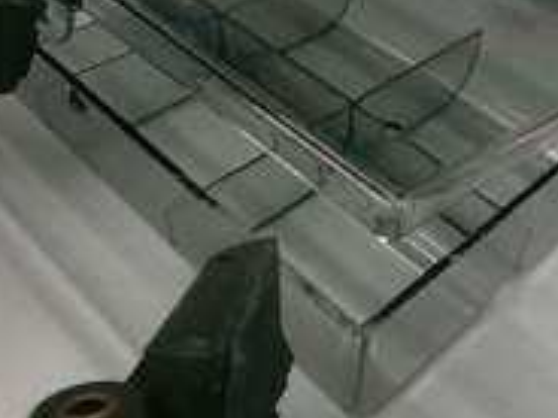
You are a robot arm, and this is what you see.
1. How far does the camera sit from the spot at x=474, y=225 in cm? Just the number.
18.6
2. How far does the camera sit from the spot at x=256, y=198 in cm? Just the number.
19.6
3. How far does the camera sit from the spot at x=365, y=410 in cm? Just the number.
14.3
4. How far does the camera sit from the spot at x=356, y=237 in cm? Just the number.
18.5
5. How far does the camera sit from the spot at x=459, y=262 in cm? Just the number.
12.6
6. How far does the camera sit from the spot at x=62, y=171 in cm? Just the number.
20.6
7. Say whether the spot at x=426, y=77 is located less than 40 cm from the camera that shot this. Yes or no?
yes
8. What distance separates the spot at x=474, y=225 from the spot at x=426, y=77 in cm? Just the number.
5.0
